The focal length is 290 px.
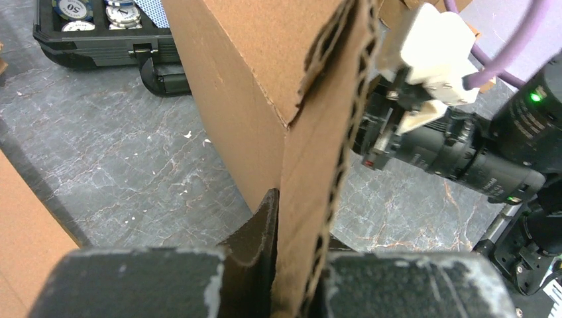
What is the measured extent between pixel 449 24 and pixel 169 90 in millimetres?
319

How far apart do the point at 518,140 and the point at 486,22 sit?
56.7cm

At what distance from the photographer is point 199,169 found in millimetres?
349

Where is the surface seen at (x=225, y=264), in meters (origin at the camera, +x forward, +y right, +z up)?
(0.035, -0.007, -0.013)

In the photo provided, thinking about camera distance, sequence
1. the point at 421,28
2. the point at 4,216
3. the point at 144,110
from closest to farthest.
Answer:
the point at 421,28
the point at 4,216
the point at 144,110

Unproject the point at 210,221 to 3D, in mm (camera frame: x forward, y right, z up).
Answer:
(326, -86, -70)

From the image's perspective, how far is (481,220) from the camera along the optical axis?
421 mm

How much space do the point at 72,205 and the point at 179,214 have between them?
0.108 metres

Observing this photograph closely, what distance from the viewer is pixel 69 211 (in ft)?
0.968

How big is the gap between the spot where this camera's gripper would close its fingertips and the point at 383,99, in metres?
0.115

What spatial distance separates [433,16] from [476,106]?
0.470 metres

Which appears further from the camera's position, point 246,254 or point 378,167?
point 378,167

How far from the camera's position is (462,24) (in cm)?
16.5

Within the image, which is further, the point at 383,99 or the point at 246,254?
the point at 383,99

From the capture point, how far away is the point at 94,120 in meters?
0.343

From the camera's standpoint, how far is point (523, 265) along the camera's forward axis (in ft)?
1.284

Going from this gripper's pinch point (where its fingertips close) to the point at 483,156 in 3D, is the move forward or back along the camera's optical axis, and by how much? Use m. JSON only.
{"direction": "forward", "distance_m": 0.065}

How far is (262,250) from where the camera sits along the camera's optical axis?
0.243 feet

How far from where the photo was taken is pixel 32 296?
244 mm

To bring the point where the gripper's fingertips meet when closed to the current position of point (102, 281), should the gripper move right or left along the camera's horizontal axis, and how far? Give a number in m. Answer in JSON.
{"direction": "left", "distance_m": 0.018}

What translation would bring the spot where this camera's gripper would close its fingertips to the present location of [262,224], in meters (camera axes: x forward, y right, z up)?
(-0.053, -0.006, -0.003)

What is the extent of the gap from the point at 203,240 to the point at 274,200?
8.71 inches

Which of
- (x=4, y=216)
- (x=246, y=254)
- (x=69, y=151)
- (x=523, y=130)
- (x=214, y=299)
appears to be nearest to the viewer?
(x=214, y=299)

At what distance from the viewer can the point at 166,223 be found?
31.3cm

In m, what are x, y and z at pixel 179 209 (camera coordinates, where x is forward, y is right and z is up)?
(0.323, -0.119, -0.056)

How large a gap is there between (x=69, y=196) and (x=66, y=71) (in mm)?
169
